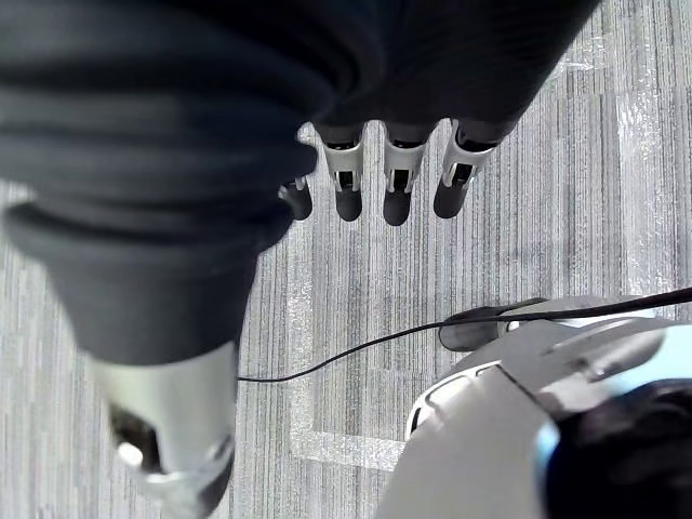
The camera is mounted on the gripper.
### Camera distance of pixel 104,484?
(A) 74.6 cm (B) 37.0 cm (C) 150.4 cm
A

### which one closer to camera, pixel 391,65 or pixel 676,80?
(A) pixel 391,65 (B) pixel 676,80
A

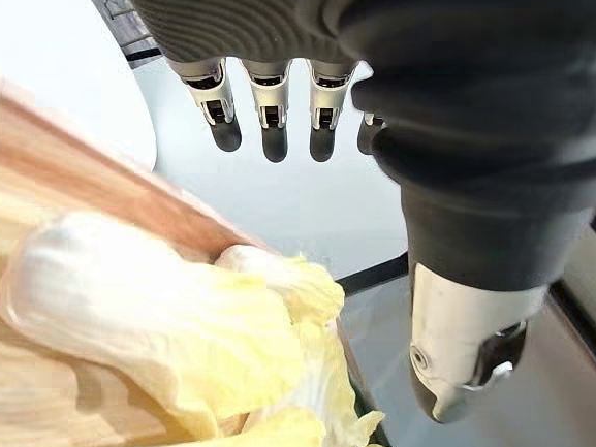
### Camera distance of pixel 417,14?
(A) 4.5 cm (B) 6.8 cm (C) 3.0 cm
A

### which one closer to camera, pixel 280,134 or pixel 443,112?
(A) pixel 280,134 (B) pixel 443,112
B

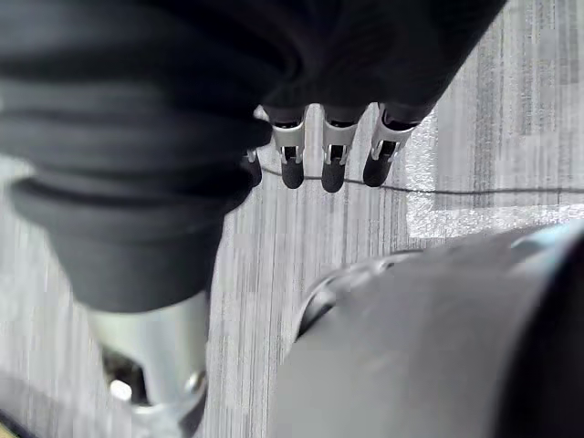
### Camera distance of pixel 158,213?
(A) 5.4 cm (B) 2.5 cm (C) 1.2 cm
A

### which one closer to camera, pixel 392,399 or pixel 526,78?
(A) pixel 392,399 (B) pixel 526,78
A

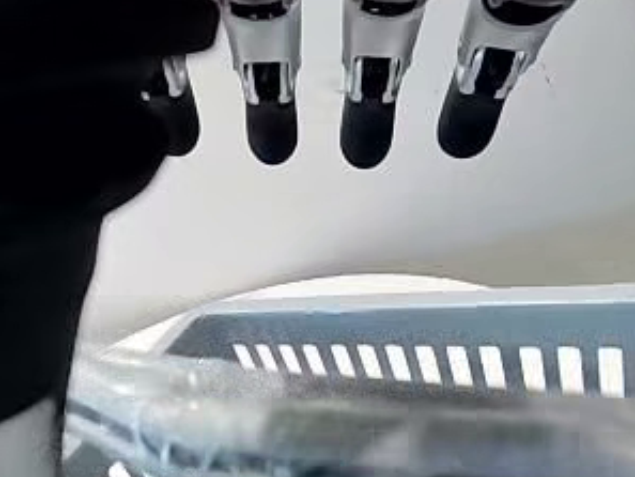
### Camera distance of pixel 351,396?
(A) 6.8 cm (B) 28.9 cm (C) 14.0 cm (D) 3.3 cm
A

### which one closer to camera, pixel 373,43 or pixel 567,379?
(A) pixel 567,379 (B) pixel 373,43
B

